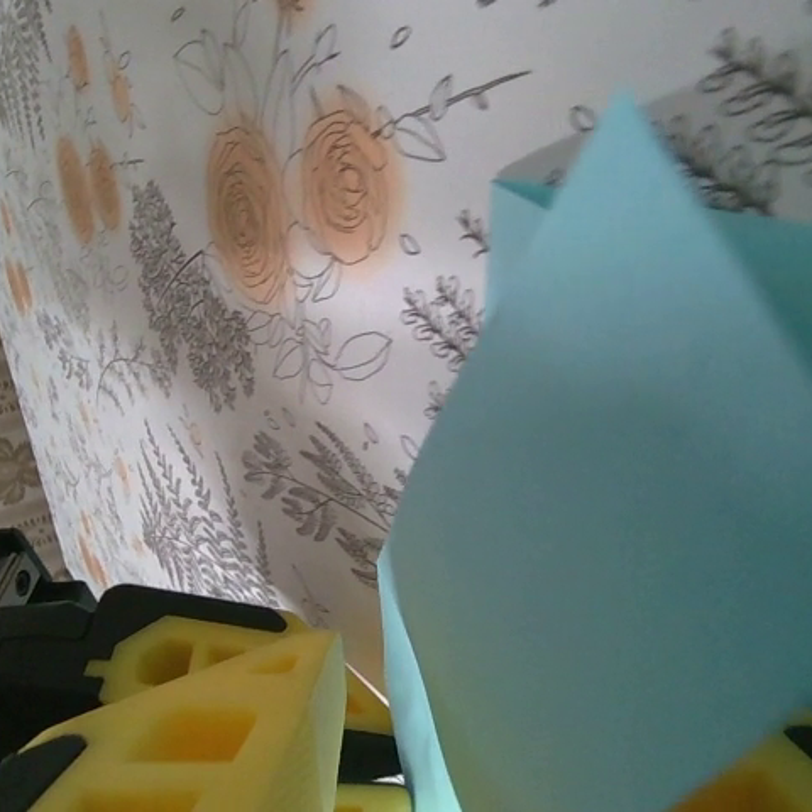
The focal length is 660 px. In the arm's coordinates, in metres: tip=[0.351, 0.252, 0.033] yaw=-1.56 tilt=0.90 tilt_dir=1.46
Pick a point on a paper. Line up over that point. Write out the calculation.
Paper: pixel (672, 474)
Where the gripper would land: (445, 648)
Gap right in the picture ≈ 0.027 m
Gap up in the picture ≈ 0.036 m
Picture right, in the arm's axes = (cos(yaw), sin(yaw)) = (cos(-1.56), sin(-1.56)) = (0.011, -1.000)
Picture up, in the arm's axes = (-sin(yaw), cos(yaw)) = (1.000, 0.011)
Move = gap right × picture right + gap up × picture up = 0.027 × (0.011, -1.000) + 0.036 × (1.000, 0.011) = (0.036, -0.027) m
Target = tip + move = (0.351, 0.252) + (0.036, -0.027) = (0.387, 0.225) m
Distance to move = √(0.036² + (-0.027)²) = 0.045 m
Lined up before moving (within 0.02 m)? 0.045 ≥ 0.02, so no
